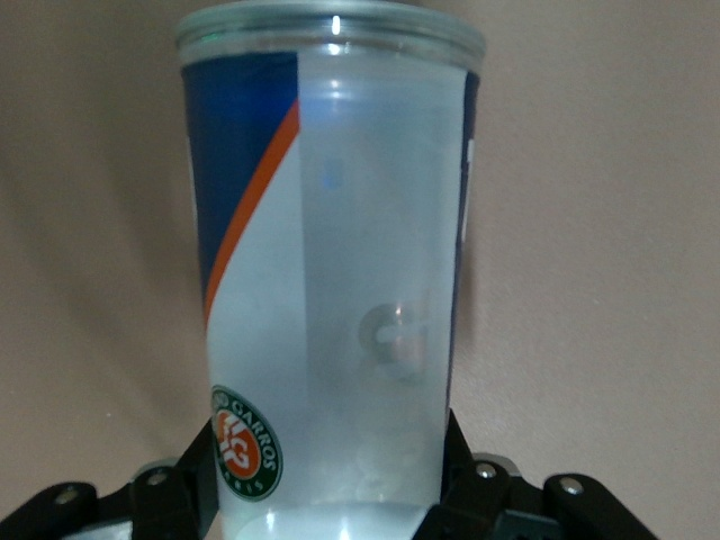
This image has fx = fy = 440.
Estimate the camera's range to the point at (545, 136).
The point at (545, 136) sits about 16.9 cm away.
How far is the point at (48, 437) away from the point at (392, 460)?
Around 18.2 cm, point to point.
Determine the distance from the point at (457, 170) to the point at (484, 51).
I get 4.6 cm.
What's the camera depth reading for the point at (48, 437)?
20.4 cm, roughly.
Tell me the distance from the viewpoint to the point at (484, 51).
Estimated at 13.7 cm.
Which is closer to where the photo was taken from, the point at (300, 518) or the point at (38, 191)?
The point at (300, 518) sits closer.
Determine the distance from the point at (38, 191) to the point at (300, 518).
About 17.6 cm apart.
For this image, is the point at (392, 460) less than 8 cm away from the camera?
No.
